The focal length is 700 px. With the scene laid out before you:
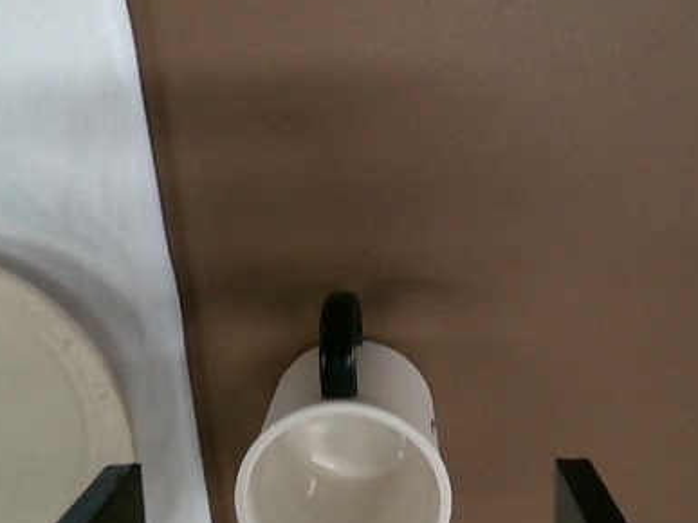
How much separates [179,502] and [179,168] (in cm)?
18.9

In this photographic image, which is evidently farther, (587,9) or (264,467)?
(264,467)

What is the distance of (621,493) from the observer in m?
0.39

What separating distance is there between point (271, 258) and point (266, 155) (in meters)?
0.05

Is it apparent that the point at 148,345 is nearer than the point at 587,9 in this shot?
No

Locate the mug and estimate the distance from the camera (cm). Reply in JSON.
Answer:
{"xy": [341, 487], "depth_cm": 39.6}

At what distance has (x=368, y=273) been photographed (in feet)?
1.20

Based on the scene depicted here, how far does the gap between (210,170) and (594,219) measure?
0.643ft

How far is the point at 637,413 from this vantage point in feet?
1.24

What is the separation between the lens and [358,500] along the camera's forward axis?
38.8 centimetres

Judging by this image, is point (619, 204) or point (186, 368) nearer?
point (619, 204)

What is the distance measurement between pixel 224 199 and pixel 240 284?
0.05 m

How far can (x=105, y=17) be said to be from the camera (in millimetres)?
334

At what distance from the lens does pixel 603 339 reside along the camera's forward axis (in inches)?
14.40

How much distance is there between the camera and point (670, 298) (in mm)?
356

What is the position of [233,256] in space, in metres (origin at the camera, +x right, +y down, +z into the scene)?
(-0.059, -0.003, 0.367)

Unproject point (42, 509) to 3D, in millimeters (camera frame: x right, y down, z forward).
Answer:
(-170, 137, 407)

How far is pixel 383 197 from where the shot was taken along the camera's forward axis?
352 millimetres
